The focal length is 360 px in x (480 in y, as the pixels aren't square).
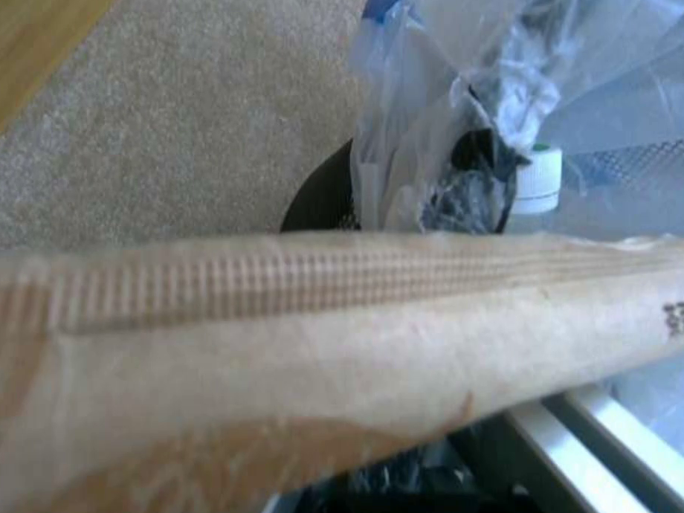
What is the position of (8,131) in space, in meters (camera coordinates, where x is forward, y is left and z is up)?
(0.308, 0.291, 0.082)

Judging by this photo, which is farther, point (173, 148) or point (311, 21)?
point (311, 21)

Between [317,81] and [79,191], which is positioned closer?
[79,191]

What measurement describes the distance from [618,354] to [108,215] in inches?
14.40

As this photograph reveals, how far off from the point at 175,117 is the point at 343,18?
0.864 ft

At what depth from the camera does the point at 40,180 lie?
0.308 metres

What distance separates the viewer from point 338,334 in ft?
0.224

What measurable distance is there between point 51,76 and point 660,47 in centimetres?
44.5

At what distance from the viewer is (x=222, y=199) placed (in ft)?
1.193

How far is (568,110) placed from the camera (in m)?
0.156

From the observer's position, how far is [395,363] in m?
0.071

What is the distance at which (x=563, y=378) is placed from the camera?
8.3cm

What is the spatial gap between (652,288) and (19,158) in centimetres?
42.3

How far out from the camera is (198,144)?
14.50 inches

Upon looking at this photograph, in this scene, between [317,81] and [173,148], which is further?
[317,81]

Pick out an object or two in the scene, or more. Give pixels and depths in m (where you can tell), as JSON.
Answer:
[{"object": "paper sleeve", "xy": [337, 323], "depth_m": 0.069}, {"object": "crinkly clear bag", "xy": [441, 100]}]

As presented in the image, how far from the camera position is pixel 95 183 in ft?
1.060

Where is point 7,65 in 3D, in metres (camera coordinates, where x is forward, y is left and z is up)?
(0.283, 0.269, 0.115)
